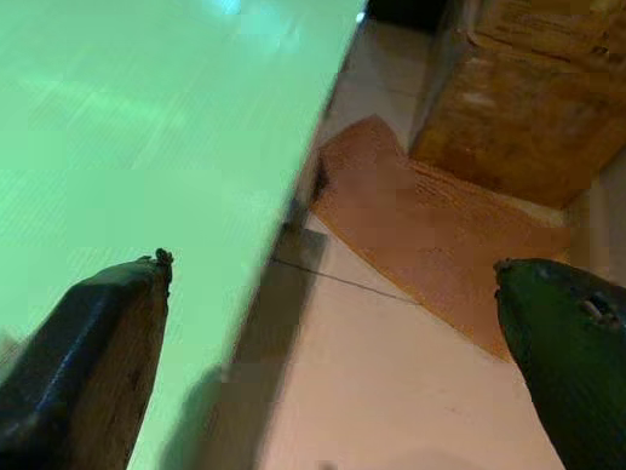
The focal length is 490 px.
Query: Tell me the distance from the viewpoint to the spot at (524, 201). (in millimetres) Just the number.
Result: 958
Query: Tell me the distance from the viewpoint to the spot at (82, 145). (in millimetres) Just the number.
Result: 254
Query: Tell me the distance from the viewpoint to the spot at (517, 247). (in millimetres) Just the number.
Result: 900
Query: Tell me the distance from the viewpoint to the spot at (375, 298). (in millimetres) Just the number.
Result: 843
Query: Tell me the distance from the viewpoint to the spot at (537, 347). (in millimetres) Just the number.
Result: 89
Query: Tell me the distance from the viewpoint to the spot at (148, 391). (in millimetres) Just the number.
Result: 89
